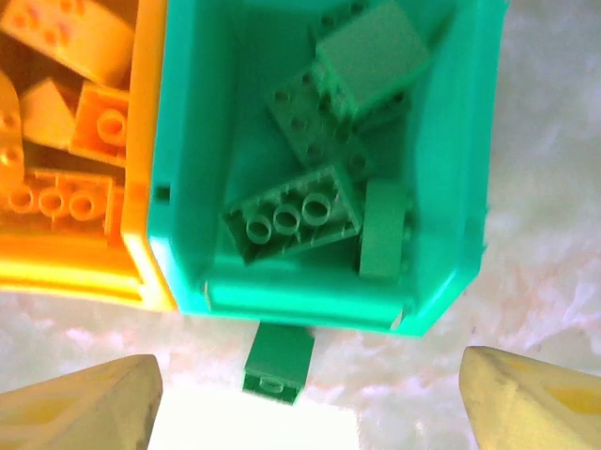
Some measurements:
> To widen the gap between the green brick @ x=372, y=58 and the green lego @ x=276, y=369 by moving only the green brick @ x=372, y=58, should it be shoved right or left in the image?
right
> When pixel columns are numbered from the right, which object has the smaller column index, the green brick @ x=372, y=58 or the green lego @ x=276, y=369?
the green brick
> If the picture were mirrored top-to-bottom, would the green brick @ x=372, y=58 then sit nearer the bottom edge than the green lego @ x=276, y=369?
yes
